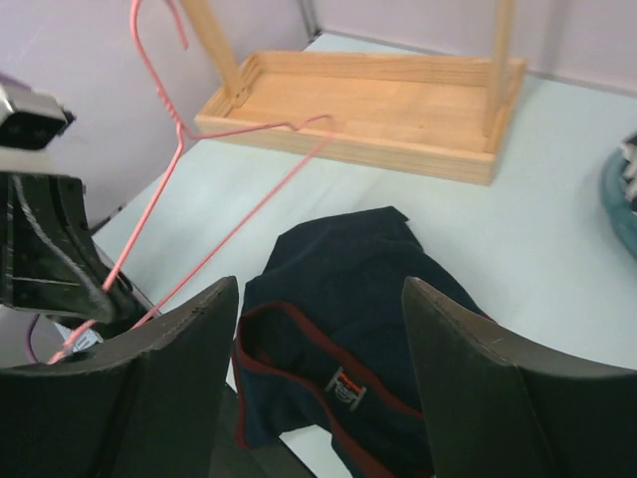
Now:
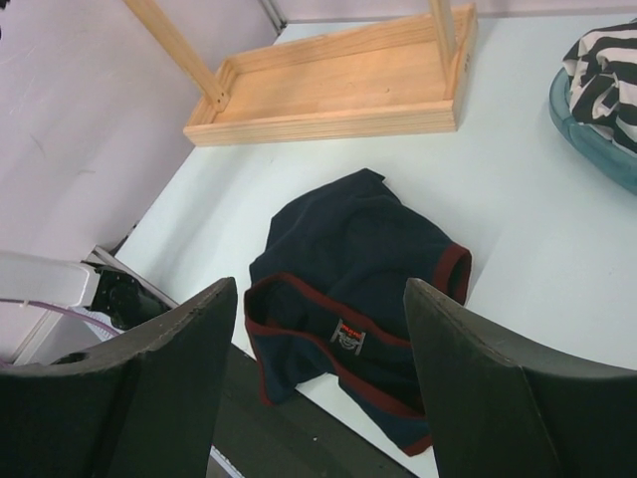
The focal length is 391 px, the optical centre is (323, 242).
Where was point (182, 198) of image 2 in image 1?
[179, 191]
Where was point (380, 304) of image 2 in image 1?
[388, 360]
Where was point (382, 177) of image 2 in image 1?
[406, 219]
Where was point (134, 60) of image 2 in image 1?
[158, 33]
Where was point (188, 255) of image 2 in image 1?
[176, 255]
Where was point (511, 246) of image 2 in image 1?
[533, 323]
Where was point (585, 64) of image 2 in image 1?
out of view
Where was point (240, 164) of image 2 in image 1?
[249, 168]
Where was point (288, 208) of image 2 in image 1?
[299, 230]
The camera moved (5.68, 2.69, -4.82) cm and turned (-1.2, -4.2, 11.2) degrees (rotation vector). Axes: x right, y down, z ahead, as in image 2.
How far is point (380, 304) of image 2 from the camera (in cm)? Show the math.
Same point in image 1: (388, 360)
Lens distortion: small
Without the rotation = (388, 360) rotated by (1.2, 4.2, -11.2) degrees = (439, 335)
Disparity in x = 439 − 380 = 59 px
Pixels from centre = 439 − 323 = 116 px
Depth = (focal length × move right − pixels from centre × move ahead) ÷ disparity = (391 × 5.68 − 116 × (-4.82)) ÷ 59 = (2220.88 − (-559.12)) ÷ 59 = 2780 ÷ 59 = 47.1 cm
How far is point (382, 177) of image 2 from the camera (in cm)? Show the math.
Same point in image 1: (406, 219)
Lens distortion: small
Without the rotation = (406, 219) rotated by (1.2, 4.2, -11.2) degrees = (429, 191)
Disparity in x = 429 − 382 = 47 px
Pixels from centre = 429 − 323 = 106 px
Depth = (focal length × move right − pixels from centre × move ahead) ÷ disparity = (391 × 5.68 − 106 × (-4.82)) ÷ 47 = (2220.88 − (-510.92)) ÷ 47 = 2731.8 ÷ 47 = 58.1 cm
